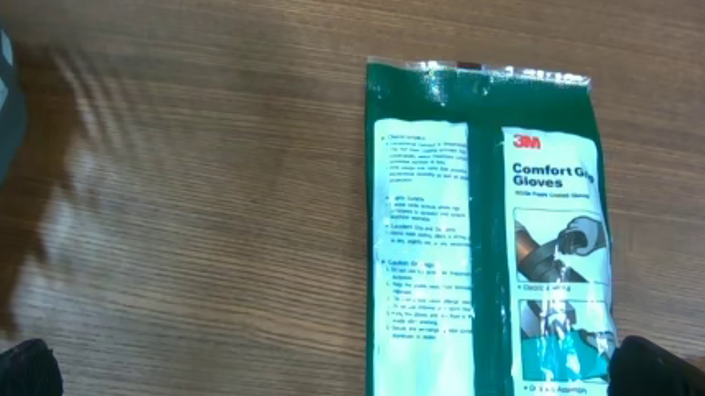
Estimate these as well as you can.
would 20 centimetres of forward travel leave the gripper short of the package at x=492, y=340 no
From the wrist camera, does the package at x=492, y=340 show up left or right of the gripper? right
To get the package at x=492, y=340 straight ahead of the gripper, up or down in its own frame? down
